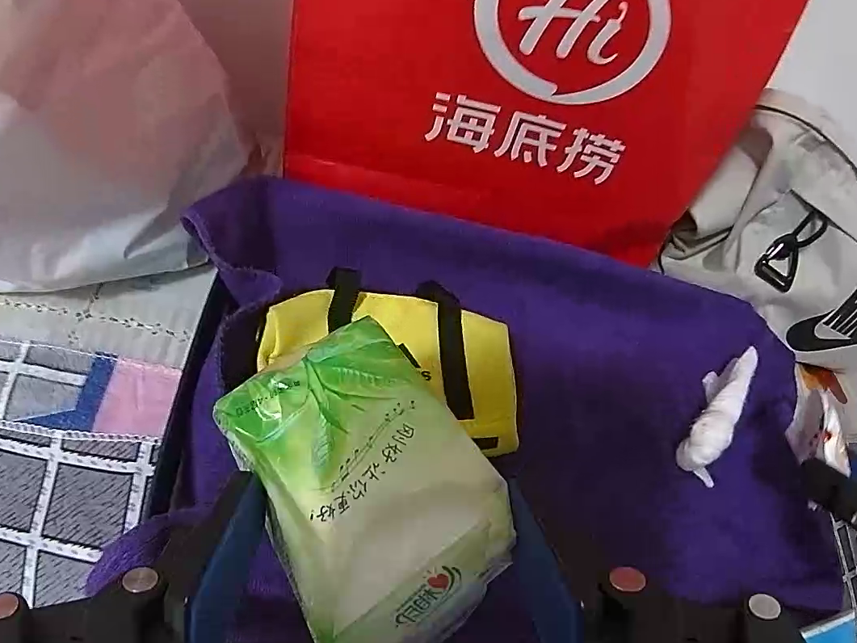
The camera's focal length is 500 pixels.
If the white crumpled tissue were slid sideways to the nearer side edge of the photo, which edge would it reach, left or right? right
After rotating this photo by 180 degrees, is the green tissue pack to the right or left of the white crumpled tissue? right
